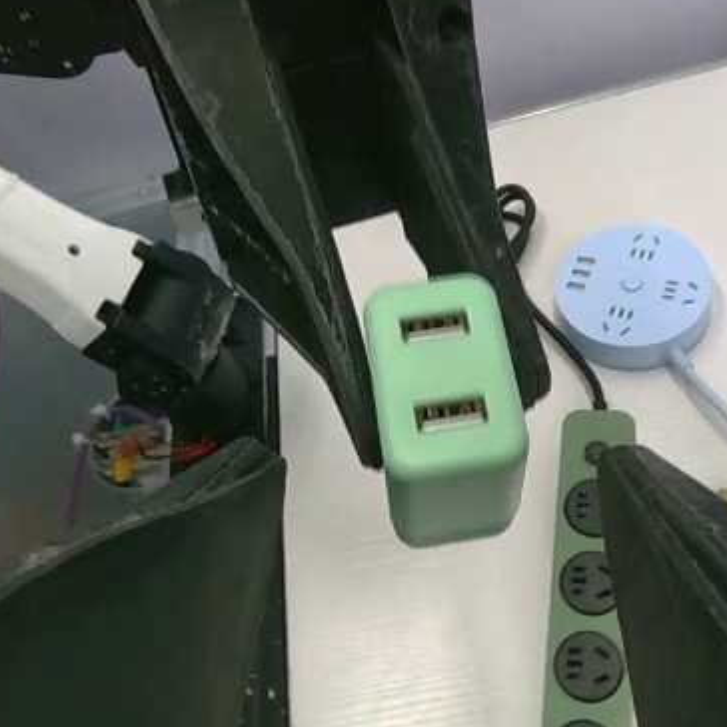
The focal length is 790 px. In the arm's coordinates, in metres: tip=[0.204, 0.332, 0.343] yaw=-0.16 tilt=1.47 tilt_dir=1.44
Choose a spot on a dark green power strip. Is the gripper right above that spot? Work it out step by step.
Dark green power strip: pixel (588, 680)
Spot straight below the gripper: (439, 451)
Offset right in the image ≈ 0.010 m
Offset up in the image ≈ 0.022 m (as if seen from straight overhead; perspective puts the point's pixel below the landing spot)
Image right, in the arm's axes = (cos(yaw), sin(yaw)) = (cos(-0.16), sin(-0.16)) = (0.987, -0.159)
Image up, in the arm's axes = (-sin(yaw), cos(yaw)) = (0.159, 0.987)
Move = offset right * image right + offset up * image up = 0.010 * (0.987, -0.159) + 0.022 * (0.159, 0.987) = (0.013, 0.020) m
Goal = tip + move = (0.204, 0.332) + (0.013, 0.020) = (0.217, 0.352) m
Length of the move = sqrt(0.013^2 + 0.020^2) = 0.024 m
Lined up (within 0.02 m)? 0.024 >= 0.02, so no
